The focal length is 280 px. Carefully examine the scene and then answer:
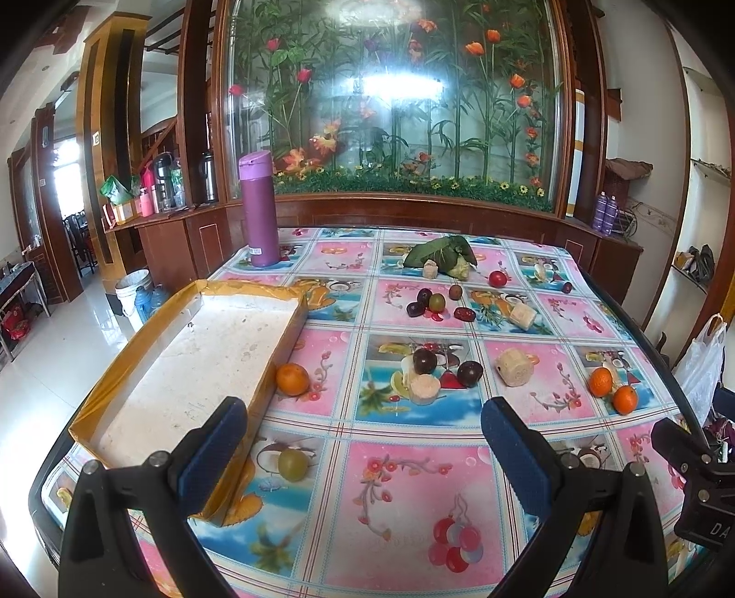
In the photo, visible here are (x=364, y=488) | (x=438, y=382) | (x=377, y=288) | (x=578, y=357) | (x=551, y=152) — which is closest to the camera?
(x=364, y=488)

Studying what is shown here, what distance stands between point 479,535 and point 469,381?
0.505 ft

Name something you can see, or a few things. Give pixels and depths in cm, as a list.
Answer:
- orange (292, 379): 25.4 cm
- leafy cauliflower (443, 255): 47.3 cm
- shallow yellow-edged tray (137, 349): 26.0 cm
- tomato (498, 278): 44.2 cm
- green fruit (292, 465): 18.6 cm
- purple flask (260, 209): 46.9 cm

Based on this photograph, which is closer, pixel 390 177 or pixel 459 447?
pixel 459 447

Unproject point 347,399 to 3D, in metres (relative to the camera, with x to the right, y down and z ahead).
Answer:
(-0.015, 0.079, 0.265)

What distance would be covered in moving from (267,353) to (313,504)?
183 millimetres

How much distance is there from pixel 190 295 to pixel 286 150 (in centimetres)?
116.6

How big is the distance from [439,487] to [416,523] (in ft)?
0.119

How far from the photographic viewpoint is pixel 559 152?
1015mm

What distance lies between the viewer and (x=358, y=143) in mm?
1176

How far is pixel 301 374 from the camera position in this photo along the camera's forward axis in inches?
10.23

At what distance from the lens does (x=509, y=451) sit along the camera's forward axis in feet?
0.262

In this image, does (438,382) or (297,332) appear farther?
(297,332)

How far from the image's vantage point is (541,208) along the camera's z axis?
1188 mm

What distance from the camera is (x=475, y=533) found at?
14.8 centimetres

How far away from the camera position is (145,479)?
4.9 cm

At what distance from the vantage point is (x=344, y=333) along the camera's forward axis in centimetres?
34.8

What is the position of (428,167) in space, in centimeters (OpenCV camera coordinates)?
(31.8, -73.0, 121.4)
